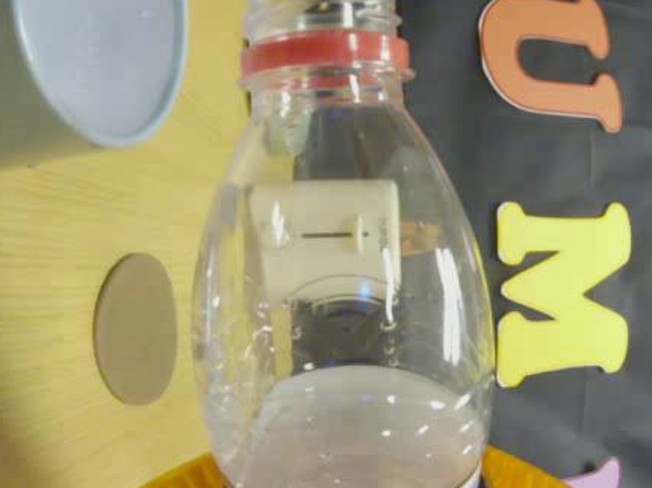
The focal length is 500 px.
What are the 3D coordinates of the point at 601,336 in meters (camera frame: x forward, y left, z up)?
(0.828, -0.523, -0.201)

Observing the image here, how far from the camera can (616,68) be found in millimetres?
859

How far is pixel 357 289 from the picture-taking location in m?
0.085

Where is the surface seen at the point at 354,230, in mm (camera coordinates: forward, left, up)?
(86, -5, 3)

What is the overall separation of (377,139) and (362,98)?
10 mm

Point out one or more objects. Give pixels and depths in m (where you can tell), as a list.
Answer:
- clear plastic bottle (342,330)
- round brown coaster (135,330): 0.325 m

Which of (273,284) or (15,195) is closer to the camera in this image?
(273,284)

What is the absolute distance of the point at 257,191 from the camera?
0.090 m

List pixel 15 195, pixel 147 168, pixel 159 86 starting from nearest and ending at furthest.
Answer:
pixel 159 86, pixel 15 195, pixel 147 168

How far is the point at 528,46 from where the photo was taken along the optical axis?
2.816 ft

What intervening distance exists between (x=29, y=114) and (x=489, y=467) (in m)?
0.146

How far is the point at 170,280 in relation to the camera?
0.384 m

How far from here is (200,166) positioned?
1.486 feet

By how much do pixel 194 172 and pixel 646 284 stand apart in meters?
0.867

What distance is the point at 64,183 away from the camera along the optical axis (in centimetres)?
25.6

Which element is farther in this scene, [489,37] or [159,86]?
[489,37]

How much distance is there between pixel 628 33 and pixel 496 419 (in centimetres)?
98.4

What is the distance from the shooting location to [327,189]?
87 mm
